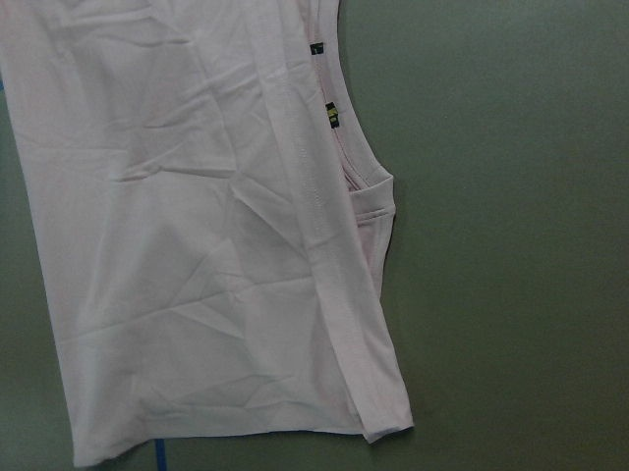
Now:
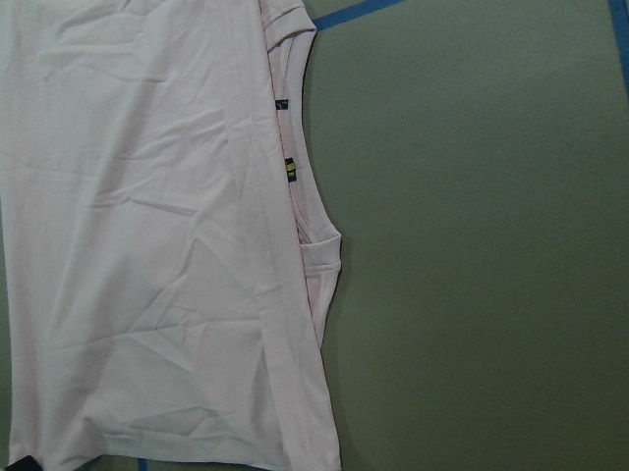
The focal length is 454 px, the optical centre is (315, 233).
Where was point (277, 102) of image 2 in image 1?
[312, 46]
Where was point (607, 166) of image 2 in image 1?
out of view
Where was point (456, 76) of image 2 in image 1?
[506, 18]
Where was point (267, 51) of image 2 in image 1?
out of view
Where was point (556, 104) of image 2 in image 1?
[613, 50]
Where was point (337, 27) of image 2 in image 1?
out of view
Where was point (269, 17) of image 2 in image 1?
out of view
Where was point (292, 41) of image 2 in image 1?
out of view
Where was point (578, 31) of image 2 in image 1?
out of view
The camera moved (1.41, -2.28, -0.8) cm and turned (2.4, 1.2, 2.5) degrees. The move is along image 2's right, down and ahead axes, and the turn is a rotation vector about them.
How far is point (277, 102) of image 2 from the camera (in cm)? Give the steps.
Match in image 1: (312, 46)
Lens distortion: small
With the camera's turn undone = (312, 46) rotated by (-2.4, -1.2, -2.5) degrees = (295, 68)
Parallax in y = 68 - 102 = -34 px
Pixels from centre = 68 - 233 = -165 px
Depth = (focal length * move down - pixels from centre * move ahead) / parallax = (454 * (-2.28) - (-165) * (-0.8)) / (-34) = (-1035.12 - 132) / (-34) = -1167.12 / (-34) = 34.3 cm
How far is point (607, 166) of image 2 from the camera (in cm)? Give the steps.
Match in image 1: out of view, so can't triangulate
Depth by eye: about 26.1 cm
